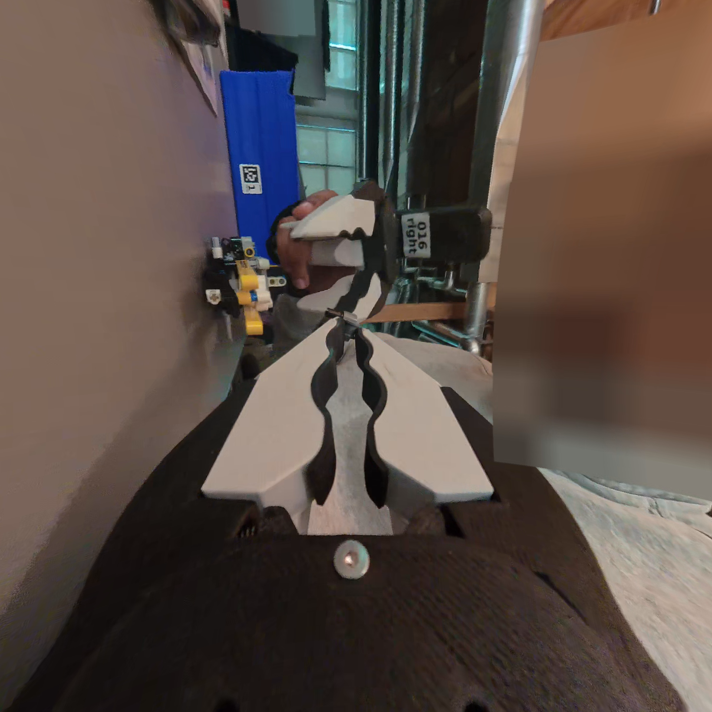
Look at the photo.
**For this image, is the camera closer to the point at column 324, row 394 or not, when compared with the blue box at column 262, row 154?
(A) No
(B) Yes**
B

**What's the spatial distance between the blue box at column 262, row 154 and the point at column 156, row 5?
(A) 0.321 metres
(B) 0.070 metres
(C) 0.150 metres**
A

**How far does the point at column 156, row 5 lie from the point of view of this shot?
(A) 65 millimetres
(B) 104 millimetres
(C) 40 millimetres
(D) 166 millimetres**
D

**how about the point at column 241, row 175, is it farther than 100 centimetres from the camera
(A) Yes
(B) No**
B

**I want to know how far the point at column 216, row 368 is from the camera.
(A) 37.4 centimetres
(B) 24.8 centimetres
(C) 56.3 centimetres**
B

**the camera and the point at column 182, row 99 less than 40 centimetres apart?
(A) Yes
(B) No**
A

